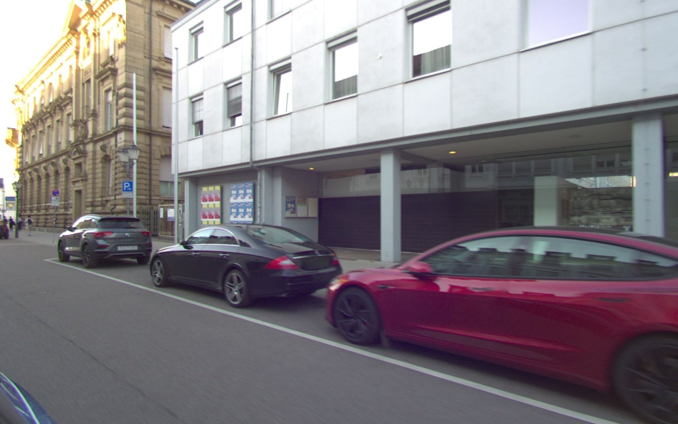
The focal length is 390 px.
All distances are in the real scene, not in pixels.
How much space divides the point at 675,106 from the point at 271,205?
12968 mm

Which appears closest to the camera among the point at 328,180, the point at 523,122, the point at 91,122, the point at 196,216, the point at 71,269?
the point at 523,122

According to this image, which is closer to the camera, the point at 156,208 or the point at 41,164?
the point at 156,208

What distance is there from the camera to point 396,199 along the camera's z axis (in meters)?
12.1

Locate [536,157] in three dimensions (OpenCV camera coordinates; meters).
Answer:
(6.44, -1.74, 12.72)

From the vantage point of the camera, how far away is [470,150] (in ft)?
39.5

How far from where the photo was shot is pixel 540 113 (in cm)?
897

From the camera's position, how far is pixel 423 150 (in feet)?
40.1

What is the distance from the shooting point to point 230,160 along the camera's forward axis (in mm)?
16977

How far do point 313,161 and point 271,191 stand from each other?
2.77m

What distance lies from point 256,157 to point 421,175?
6637 mm

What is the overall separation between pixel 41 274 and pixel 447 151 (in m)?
12.0

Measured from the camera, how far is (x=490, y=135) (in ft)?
33.8

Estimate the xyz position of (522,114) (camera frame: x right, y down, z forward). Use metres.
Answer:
(4.31, -2.22, 9.16)

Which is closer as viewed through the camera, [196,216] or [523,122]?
[523,122]

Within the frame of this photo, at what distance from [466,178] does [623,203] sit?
239 inches

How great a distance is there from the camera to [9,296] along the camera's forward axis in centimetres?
713

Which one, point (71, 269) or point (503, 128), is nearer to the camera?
point (503, 128)

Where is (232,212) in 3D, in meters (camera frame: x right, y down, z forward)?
(-5.02, 0.01, 18.10)

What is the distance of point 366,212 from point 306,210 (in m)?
2.81

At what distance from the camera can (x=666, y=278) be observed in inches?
116

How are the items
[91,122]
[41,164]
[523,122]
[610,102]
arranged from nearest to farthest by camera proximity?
[610,102] → [523,122] → [91,122] → [41,164]

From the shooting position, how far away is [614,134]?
9874mm
